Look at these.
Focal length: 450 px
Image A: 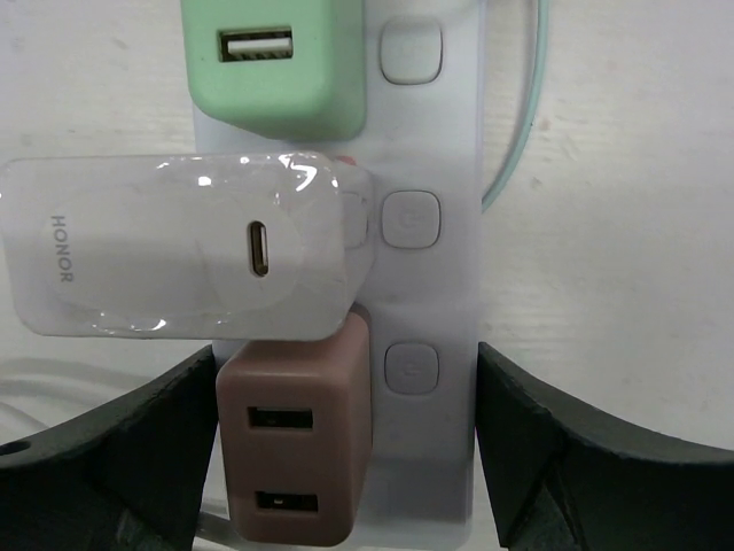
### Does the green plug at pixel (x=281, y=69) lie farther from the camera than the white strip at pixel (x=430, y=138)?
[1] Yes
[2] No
[2]

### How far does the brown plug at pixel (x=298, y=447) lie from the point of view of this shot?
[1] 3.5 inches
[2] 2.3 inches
[1]

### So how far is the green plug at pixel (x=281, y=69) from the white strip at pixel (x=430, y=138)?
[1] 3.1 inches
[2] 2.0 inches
[2]

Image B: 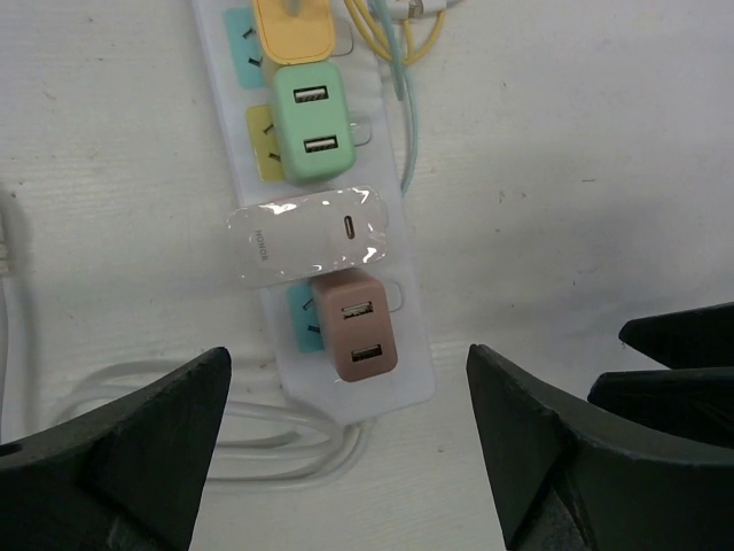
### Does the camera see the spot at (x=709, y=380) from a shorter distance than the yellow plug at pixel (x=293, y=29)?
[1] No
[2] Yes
[2]

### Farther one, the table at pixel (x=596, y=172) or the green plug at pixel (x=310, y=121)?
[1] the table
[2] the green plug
[1]

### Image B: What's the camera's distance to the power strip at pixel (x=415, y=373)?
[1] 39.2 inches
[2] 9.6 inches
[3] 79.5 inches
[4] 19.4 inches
[2]

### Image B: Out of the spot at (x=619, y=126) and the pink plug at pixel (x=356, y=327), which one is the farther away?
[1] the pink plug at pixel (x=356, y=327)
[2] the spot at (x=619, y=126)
[2]

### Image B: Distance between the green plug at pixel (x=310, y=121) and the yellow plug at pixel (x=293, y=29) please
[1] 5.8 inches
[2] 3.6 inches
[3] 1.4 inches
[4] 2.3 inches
[3]

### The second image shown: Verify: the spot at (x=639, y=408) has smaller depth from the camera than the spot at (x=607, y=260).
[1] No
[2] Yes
[2]

